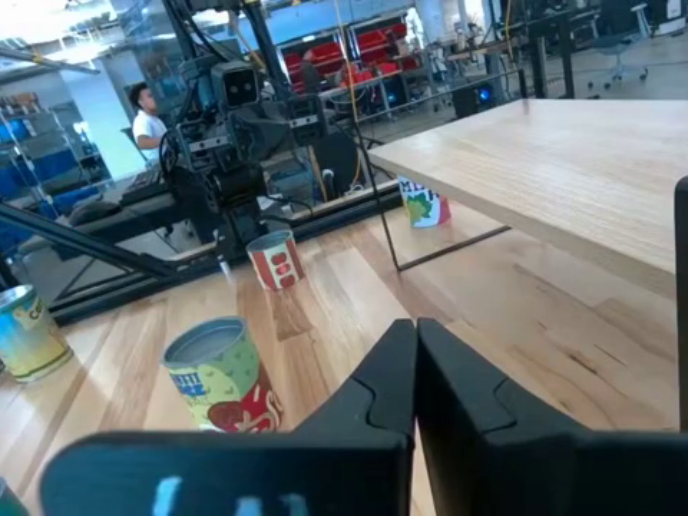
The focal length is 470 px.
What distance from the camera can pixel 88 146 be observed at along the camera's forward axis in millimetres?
3531

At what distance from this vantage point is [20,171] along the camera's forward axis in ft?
11.266

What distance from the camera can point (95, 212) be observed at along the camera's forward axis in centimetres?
116.4

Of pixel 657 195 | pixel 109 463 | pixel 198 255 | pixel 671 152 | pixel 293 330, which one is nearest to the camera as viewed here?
pixel 109 463

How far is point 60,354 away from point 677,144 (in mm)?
671

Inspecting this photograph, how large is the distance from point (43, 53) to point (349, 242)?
360.4cm

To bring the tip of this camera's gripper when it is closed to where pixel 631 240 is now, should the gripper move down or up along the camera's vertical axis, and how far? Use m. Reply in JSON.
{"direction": "up", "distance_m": 0.026}

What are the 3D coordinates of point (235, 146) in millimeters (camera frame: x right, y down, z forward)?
(-126, -130, 553)

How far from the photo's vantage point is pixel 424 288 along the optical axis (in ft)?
1.626

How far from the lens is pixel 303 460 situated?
0.034 meters

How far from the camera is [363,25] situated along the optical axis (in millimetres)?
3838

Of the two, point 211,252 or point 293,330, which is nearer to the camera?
point 293,330

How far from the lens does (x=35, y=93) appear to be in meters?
3.377

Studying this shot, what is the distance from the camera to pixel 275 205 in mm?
808

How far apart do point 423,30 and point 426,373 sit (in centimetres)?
438.3

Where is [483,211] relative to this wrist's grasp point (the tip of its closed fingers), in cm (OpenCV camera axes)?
(6.5, -4.7, 16.0)

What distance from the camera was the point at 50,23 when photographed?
325.6 cm

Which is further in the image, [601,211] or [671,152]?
[671,152]

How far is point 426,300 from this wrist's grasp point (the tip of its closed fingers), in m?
0.372

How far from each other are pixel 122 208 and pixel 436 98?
3412mm

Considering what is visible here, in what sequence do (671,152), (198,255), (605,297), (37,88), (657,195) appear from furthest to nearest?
(37,88), (198,255), (605,297), (671,152), (657,195)

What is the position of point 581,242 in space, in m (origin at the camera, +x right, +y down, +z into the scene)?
(0.100, -0.006, 0.190)

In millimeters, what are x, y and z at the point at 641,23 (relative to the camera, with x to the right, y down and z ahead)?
(2744, -2164, 4094)

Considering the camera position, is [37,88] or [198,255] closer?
[198,255]

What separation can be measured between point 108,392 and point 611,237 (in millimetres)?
502

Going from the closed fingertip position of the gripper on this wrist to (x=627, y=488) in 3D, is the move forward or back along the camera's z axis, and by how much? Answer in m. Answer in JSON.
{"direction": "back", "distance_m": 0.075}

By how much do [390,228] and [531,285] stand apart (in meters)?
0.292
